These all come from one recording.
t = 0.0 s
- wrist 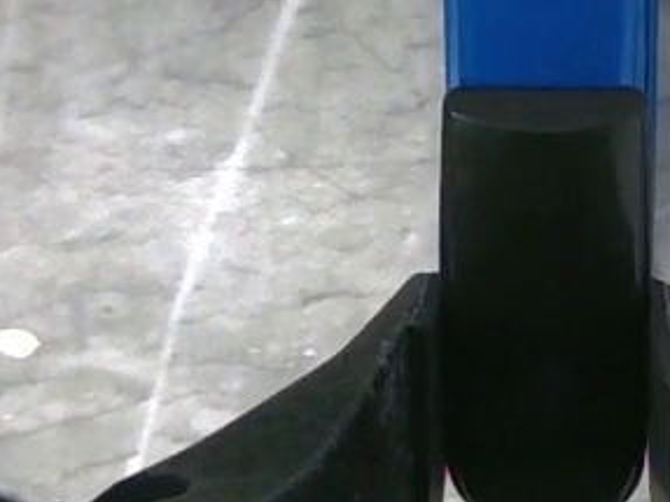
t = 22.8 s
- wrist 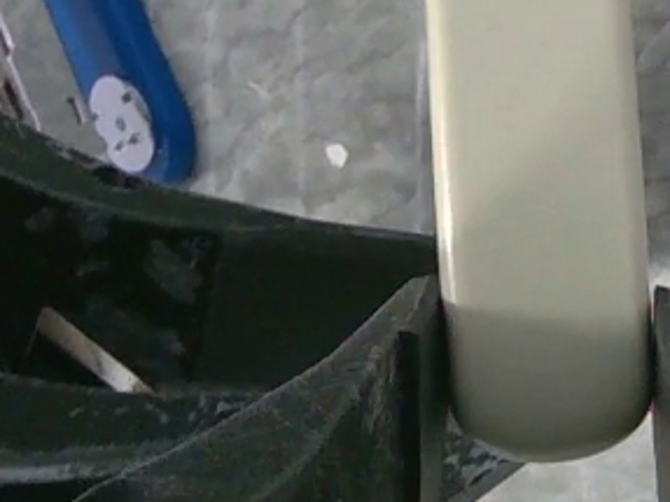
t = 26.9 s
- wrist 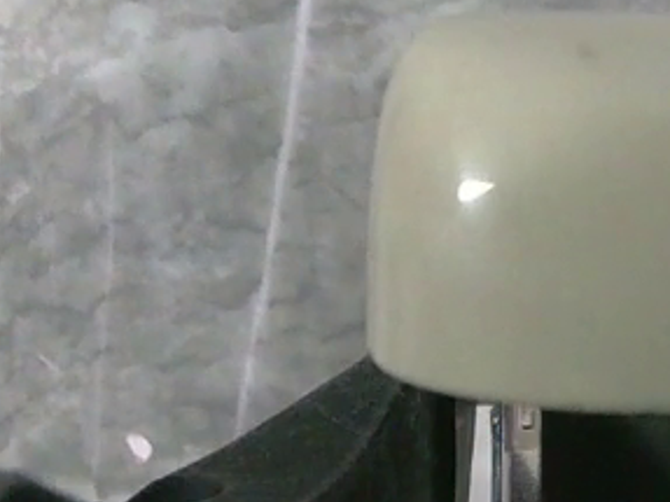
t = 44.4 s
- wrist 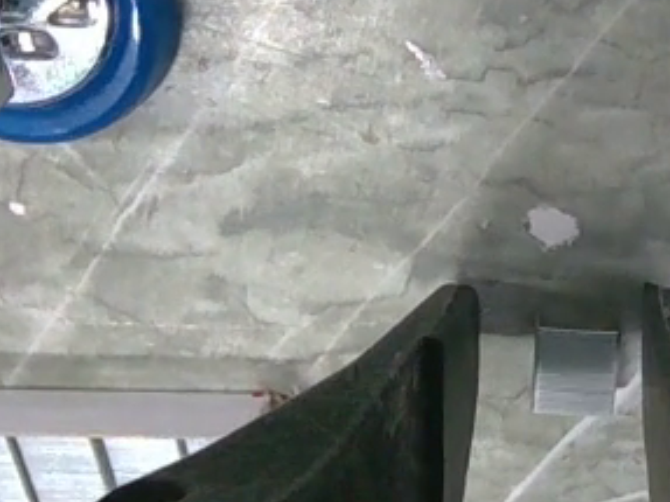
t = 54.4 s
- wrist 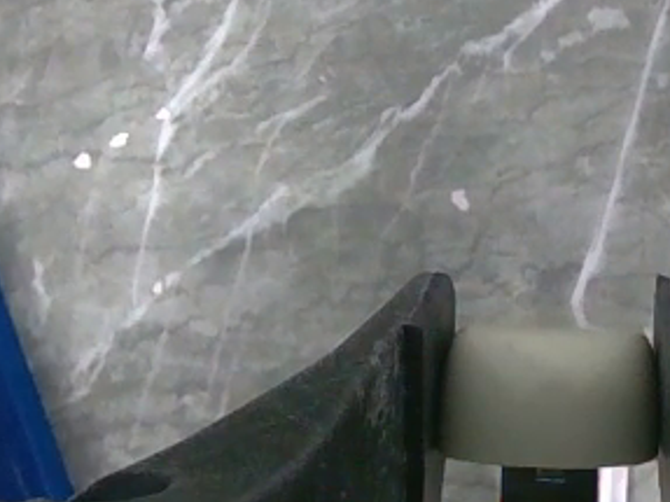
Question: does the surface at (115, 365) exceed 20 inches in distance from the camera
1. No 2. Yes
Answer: 1

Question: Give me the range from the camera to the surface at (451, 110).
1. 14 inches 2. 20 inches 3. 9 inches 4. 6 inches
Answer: 3

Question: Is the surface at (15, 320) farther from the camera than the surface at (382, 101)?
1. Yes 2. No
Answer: 1

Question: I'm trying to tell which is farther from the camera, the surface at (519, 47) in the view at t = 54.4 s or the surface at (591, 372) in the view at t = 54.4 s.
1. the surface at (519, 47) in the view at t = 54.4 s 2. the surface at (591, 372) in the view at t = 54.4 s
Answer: 1

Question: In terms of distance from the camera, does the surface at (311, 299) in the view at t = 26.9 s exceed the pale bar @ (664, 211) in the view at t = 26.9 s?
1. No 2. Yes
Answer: 2

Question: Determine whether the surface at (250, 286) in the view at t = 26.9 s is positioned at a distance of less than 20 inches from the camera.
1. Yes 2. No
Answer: 1

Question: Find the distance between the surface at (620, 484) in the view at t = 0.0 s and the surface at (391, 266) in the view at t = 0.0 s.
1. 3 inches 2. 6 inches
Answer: 1

